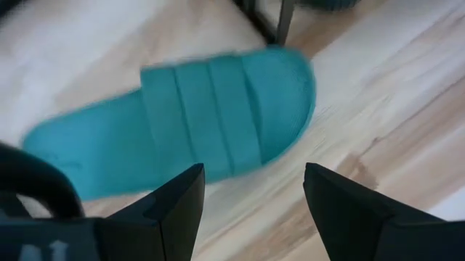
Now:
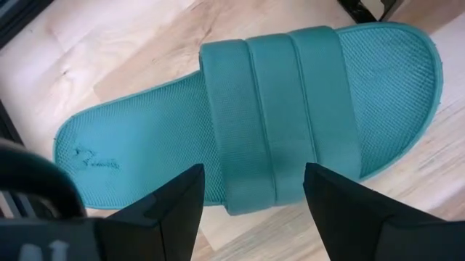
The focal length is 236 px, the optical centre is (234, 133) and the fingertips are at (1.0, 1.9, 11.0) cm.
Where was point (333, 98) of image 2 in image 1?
[238, 108]
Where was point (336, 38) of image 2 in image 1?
[239, 62]
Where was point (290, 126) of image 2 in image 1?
[208, 131]
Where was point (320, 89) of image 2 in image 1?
[228, 102]
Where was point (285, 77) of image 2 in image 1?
[203, 94]
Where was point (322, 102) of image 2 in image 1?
[230, 112]
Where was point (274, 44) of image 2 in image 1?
[195, 69]
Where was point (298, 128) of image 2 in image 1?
[214, 132]
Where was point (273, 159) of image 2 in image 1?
[197, 155]
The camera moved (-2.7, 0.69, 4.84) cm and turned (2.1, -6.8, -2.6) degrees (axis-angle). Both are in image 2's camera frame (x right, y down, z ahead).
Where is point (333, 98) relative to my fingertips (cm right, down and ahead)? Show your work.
Same point in image 1: (238, 108)
Lens distortion: small
With the camera's turn undone = (238, 108) rotated by (-2.1, 6.8, 2.6) degrees = (267, 117)
Parallax in x = 267 − 333 = -66 px
Pixels from centre = 267 − 234 = 33 px
Depth = (focal length × move right − pixels from centre × move ahead) ÷ parallax = (236 × (-2.7) − 33 × 4.84) ÷ (-66) = (-637.2 − 159.72) ÷ (-66) = -796.92 ÷ (-66) = 12.1 cm
Right of the camera = (x − centre x) × depth ÷ focal length = (333 − 234) × 12.1 ÷ 236 = 5.1 cm
Down from the camera = (y − centre y) × depth ÷ focal length = (98 − 133) × 12.1 ÷ 236 = -1.8 cm
Offset = (right, down, depth) − fingertips = (5.1, -1.8, 12.1) − (1.0, 1.9, 11.0) = (4.1, -3.7, 1.1) cm
Is that point where the fingertips would close? no
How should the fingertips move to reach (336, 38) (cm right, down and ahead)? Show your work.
Same point in image 1: (239, 62)
Lens distortion: small
With the camera's turn undone = (239, 62) rotated by (-2.1, 6.8, 2.6) degrees = (270, 72)
Parallax in x = 270 − 336 = -66 px
Pixels from centre = 270 − 234 = 36 px
Depth = (focal length × move right − pixels from centre × move ahead) ÷ parallax = (236 × (-2.7) − 36 × 4.84) ÷ (-66) = (-637.2 − 174.24) ÷ (-66) = -811.44 ÷ (-66) = 12.3 cm
Right of the camera = (x − centre x) × depth ÷ focal length = (336 − 234) × 12.3 ÷ 236 = 5.3 cm
Down from the camera = (y − centre y) × depth ÷ focal length = (38 − 133) × 12.3 ÷ 236 = -5.0 cm
Offset = (right, down, depth) − fingertips = (5.3, -5.0, 12.3) − (1.0, 1.9, 11.0) = (4.3, -6.9, 1.3) cm
Is that point where the fingertips would close? no
